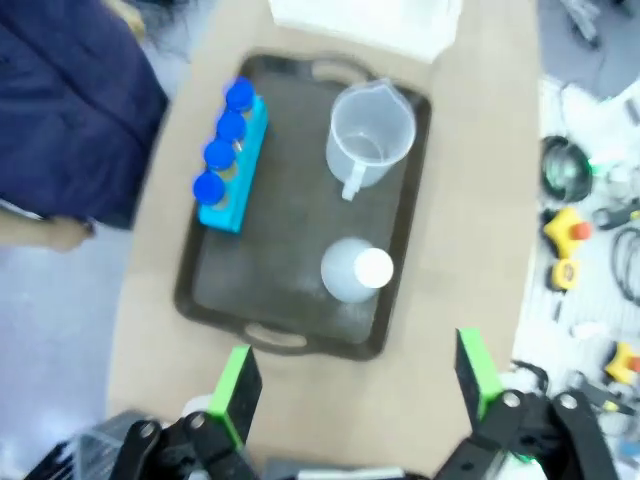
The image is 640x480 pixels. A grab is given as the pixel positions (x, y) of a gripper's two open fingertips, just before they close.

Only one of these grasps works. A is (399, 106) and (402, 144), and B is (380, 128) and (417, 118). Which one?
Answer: B

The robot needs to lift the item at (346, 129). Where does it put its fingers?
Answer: [[378, 154], [390, 183]]

